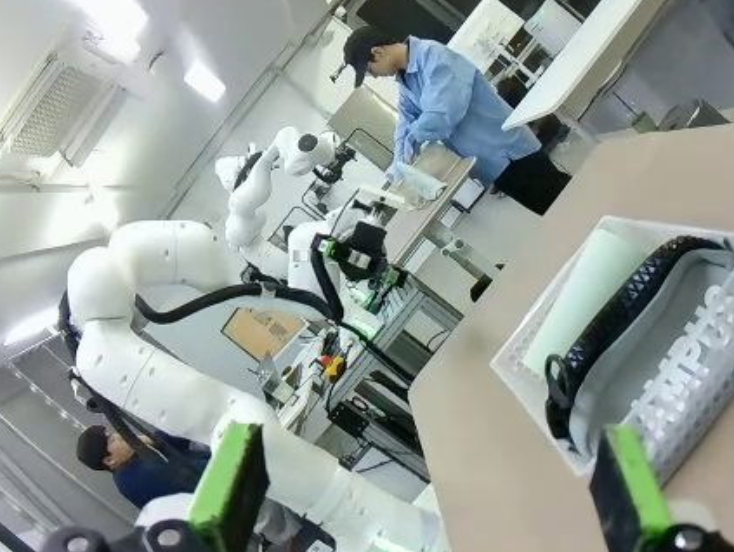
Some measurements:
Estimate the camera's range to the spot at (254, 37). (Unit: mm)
approx. 4523mm
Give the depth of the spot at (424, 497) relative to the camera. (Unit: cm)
approx. 110.7cm
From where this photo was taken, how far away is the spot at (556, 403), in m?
approx. 0.442m
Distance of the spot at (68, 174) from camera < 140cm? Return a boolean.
false
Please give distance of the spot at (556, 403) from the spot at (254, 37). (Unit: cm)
approx. 462.4cm
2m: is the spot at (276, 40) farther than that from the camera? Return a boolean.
true
